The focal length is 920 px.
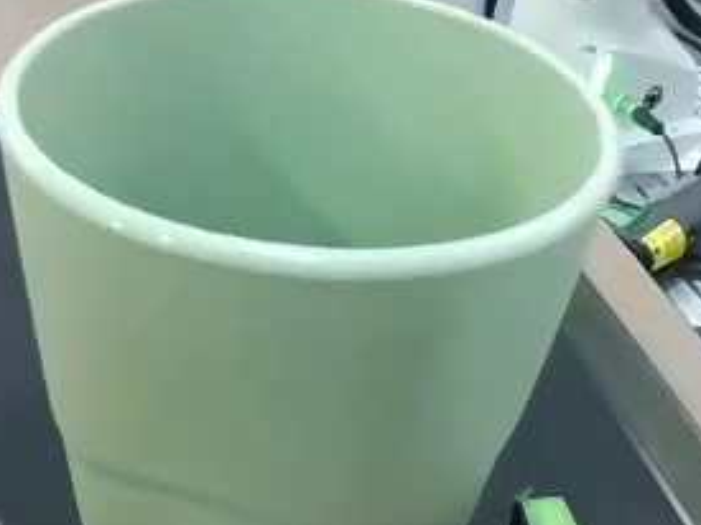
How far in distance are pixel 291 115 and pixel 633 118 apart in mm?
642

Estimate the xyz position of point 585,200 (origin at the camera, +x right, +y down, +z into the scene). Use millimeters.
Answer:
(28, -7, 109)

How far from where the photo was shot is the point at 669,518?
27.4cm

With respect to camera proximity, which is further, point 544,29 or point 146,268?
point 544,29

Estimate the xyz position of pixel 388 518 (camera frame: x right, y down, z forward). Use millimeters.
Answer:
(6, 35, 122)

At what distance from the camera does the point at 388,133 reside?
168mm

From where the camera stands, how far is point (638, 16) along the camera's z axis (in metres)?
0.737

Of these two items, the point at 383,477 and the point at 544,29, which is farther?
the point at 544,29

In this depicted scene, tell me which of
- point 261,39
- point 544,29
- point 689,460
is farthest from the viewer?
point 544,29

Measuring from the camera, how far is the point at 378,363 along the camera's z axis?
10.0cm

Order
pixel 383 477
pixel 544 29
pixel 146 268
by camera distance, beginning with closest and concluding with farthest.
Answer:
1. pixel 146 268
2. pixel 383 477
3. pixel 544 29

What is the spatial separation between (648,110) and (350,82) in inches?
26.16

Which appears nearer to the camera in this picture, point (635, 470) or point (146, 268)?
point (146, 268)

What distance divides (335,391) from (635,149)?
0.686 meters

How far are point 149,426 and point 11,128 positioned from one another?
4.0 cm

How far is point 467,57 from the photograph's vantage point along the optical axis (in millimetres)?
154

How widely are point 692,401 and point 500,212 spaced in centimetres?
20.0

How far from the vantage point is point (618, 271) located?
14.97 inches

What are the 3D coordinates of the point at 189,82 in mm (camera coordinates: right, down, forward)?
(-28, -32, 160)

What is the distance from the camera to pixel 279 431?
0.347ft

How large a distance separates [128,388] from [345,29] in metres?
0.083

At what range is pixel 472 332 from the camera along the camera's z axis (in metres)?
0.103

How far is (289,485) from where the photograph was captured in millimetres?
112
